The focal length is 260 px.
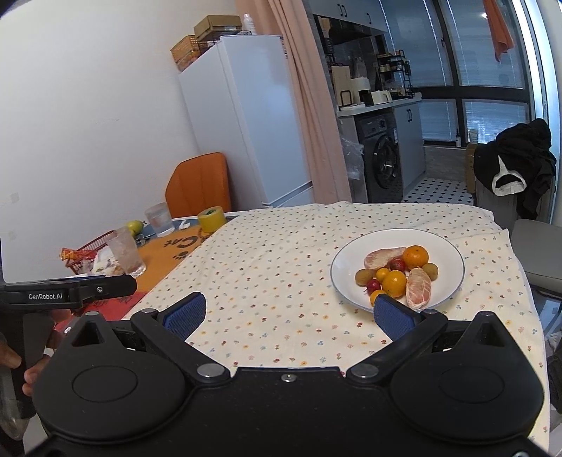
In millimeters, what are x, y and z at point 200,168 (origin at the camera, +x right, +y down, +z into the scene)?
(-484, -351, 1350)

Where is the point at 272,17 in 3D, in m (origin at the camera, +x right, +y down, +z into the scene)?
(-0.091, -1.206, 1.101)

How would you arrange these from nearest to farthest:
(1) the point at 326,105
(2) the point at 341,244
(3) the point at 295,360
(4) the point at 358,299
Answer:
(3) the point at 295,360
(4) the point at 358,299
(2) the point at 341,244
(1) the point at 326,105

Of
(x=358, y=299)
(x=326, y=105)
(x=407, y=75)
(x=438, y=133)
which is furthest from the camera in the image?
(x=438, y=133)

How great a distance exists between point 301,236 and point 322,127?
95.5 centimetres

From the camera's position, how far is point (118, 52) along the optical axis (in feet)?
3.230

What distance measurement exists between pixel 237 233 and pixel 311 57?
109.8cm

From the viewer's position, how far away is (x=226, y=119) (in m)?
1.164

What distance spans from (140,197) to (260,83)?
0.895m

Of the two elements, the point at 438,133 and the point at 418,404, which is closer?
the point at 418,404

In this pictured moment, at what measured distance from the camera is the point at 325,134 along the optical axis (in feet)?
4.437

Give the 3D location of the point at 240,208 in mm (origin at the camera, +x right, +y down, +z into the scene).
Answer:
(-267, -130, 1417)

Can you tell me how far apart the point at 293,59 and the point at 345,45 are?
1.560 m

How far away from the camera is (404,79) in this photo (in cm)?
221.5

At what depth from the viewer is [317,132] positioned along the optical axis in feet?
4.351

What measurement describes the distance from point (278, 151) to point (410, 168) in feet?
5.278

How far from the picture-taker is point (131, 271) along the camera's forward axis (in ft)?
1.964

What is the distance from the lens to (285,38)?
43.66 inches

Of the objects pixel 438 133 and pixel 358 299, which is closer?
pixel 358 299

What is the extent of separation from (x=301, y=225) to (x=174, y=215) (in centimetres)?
105.7

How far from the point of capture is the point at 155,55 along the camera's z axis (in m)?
1.148

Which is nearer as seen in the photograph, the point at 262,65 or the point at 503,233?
the point at 503,233

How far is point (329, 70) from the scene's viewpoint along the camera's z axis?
1.529 metres
